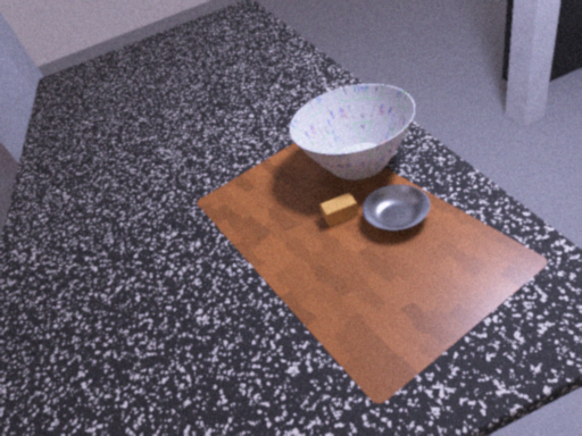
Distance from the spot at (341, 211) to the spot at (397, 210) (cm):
9.0
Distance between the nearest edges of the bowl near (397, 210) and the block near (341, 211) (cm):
1.0
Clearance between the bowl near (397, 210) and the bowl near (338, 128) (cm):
4.4
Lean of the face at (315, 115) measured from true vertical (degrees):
26
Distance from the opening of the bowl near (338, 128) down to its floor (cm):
9.7
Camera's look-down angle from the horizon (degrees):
41
